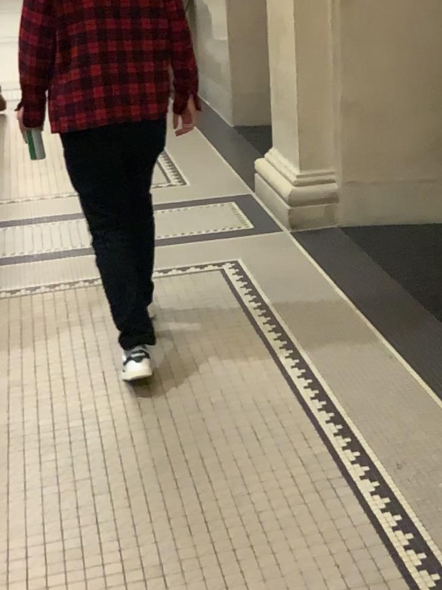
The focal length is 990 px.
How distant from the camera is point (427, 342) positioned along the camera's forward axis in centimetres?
350

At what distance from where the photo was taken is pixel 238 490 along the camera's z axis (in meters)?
2.71

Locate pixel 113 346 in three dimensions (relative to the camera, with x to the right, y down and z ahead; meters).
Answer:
(-0.39, 0.19, 3.62)

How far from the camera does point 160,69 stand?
3217mm

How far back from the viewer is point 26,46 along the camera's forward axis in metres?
3.16

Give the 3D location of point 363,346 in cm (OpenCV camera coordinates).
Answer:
(51, 18, 351)

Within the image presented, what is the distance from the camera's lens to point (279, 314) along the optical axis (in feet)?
12.5

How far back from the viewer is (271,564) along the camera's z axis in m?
2.40

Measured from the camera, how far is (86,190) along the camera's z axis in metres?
3.27

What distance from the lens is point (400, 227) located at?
15.3 ft

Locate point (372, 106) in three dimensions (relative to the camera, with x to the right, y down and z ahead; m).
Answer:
(0.71, -0.88, 4.55)

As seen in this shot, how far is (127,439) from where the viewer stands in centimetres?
300
